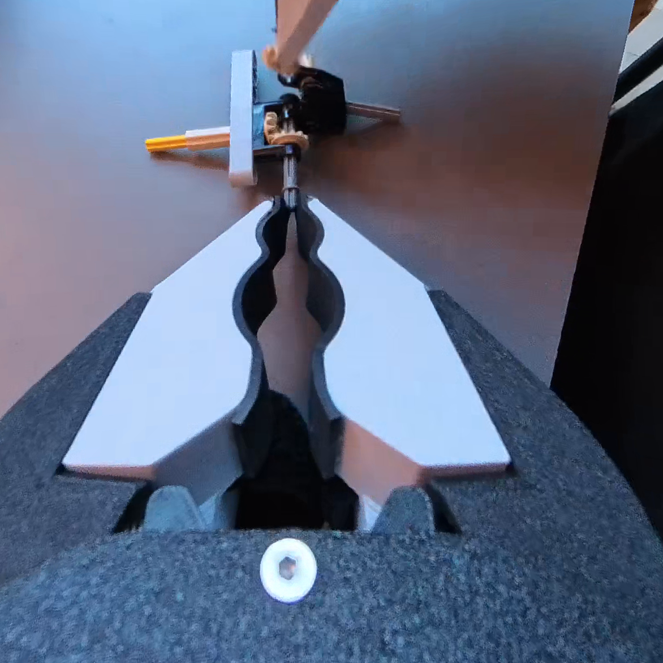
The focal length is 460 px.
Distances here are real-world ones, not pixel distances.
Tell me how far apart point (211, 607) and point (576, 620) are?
3.7 centimetres

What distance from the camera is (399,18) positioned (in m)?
0.170

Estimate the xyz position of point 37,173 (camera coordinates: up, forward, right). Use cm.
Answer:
(5.6, 14.4, -10.3)

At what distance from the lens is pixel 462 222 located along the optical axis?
163mm

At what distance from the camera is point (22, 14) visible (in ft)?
0.487

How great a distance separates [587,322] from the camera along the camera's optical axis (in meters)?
0.171

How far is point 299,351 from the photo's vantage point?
150mm

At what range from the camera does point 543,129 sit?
172 millimetres

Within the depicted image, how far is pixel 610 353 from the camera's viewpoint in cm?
16.3

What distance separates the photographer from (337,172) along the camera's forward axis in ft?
0.522

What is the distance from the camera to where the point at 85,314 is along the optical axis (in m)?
0.142

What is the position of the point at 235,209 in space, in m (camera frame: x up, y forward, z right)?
(0.044, 0.153, -0.034)

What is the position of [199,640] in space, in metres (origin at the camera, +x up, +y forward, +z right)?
(-0.029, 0.050, -0.013)

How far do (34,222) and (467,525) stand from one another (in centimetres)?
15.4
